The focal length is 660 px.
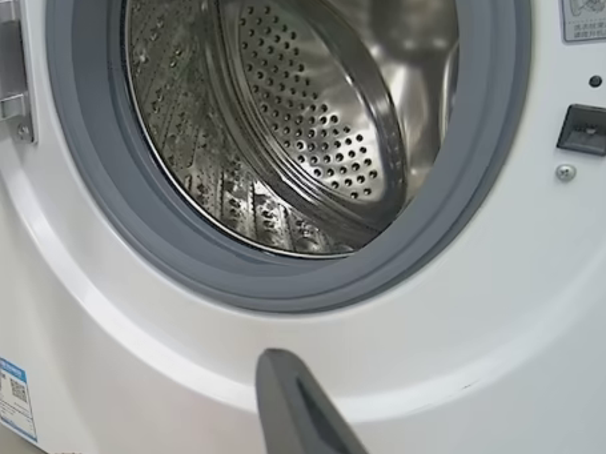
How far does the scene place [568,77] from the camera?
0.348 m

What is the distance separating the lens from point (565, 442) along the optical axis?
393mm

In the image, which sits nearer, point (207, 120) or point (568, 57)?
point (568, 57)

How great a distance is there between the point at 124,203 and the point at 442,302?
23.9 centimetres

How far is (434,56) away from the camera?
0.691 meters

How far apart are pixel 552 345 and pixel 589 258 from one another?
47 millimetres

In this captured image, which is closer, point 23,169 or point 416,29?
point 23,169

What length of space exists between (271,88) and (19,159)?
0.317m

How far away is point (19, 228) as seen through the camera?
1.775 ft

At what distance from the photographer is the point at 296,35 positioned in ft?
2.391

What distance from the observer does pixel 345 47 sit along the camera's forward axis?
0.730m

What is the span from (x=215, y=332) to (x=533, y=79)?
27.2cm

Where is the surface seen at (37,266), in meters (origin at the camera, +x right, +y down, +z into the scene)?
(-0.231, 0.035, 0.546)

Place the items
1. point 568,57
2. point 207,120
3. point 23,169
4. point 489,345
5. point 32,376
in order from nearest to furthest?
point 568,57 < point 489,345 < point 23,169 < point 32,376 < point 207,120

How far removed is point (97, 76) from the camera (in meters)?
0.492

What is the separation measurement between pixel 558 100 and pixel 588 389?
0.144 meters

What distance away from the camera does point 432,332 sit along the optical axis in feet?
1.395

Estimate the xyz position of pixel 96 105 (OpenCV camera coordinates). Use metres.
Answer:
(-0.158, -0.095, 0.494)

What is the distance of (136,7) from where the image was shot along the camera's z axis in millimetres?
507

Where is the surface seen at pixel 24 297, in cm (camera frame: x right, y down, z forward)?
(-25.7, 6.6, 57.4)

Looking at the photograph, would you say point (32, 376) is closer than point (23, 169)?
No

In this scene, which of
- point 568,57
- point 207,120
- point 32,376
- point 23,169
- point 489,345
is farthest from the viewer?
point 207,120

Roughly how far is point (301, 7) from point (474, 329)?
428 millimetres
